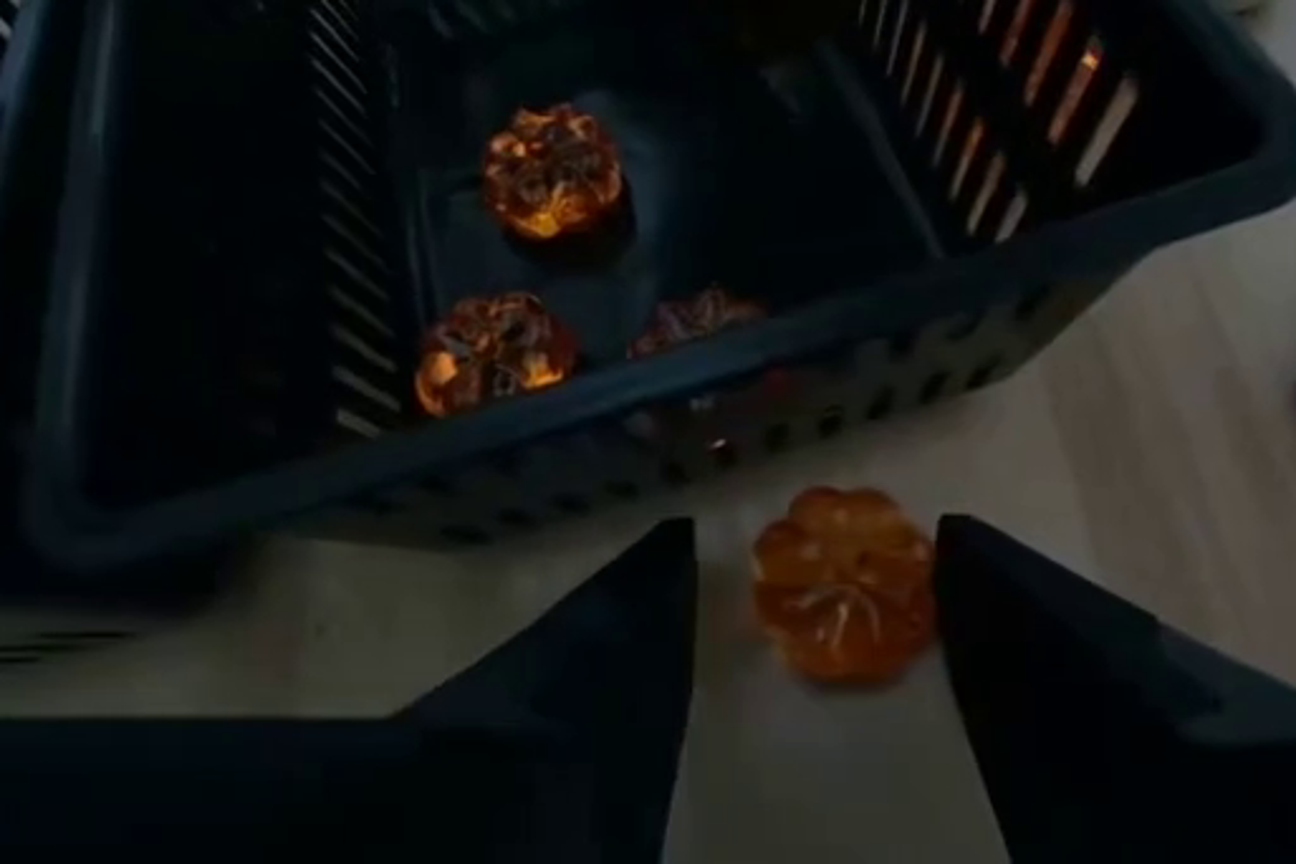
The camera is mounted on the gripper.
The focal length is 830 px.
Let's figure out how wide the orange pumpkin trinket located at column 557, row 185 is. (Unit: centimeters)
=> Probably around 2.3 centimeters.
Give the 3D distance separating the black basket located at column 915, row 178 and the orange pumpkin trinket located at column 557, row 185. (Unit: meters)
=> ~0.059 meters
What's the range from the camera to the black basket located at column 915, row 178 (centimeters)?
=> 13.3 centimeters or so.
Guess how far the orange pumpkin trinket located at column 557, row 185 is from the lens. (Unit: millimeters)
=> Estimated at 136 millimeters.
